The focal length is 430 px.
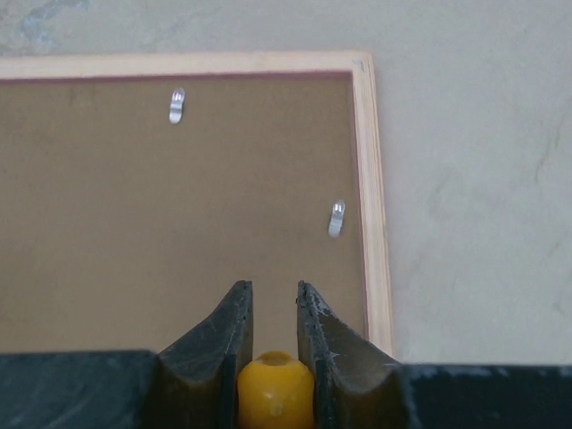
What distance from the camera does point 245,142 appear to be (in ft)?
0.95

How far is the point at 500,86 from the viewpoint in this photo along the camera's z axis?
0.31m

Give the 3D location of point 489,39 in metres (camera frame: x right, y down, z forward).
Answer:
(0.151, -0.130, 0.318)

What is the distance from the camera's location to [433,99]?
30.8 cm

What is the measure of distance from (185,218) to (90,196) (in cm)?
6.4

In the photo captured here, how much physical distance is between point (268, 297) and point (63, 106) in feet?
0.62

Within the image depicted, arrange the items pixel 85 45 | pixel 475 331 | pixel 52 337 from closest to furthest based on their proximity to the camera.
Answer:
pixel 52 337
pixel 475 331
pixel 85 45

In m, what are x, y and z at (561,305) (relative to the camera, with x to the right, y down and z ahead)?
(0.187, 0.062, 0.288)

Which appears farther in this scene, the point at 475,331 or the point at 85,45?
the point at 85,45

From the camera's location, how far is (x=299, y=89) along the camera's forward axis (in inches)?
11.75

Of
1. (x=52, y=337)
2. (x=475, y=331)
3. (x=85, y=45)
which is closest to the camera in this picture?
(x=52, y=337)

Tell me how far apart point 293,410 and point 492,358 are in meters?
0.24

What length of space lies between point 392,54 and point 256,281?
0.623 ft

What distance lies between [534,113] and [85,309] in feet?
1.10

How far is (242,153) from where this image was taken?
0.29m

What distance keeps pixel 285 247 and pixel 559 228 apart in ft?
0.63

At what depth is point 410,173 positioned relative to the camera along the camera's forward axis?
29.9 centimetres

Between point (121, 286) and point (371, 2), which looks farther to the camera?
point (371, 2)

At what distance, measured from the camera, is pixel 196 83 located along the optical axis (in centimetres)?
29.5

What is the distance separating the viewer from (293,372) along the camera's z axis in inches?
3.46

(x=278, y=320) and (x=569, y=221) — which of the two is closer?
(x=278, y=320)

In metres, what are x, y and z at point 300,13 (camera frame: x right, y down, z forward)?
(0.010, -0.148, 0.315)

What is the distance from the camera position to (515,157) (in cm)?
30.4
